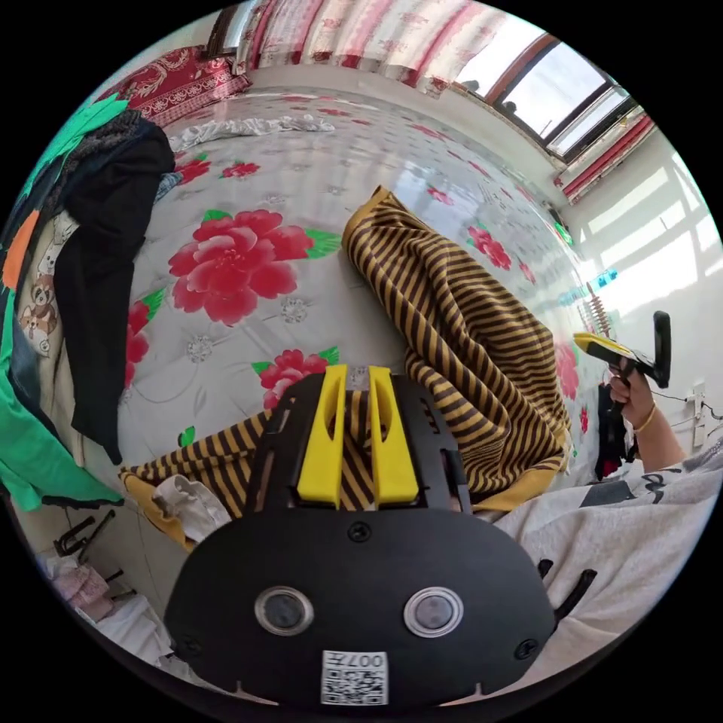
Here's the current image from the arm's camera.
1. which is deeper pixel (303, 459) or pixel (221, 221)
pixel (221, 221)
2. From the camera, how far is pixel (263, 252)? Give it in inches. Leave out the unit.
9.2
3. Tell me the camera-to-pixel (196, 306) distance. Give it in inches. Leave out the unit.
7.7
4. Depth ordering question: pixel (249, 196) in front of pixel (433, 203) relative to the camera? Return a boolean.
True
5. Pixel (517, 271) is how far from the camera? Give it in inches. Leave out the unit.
16.7
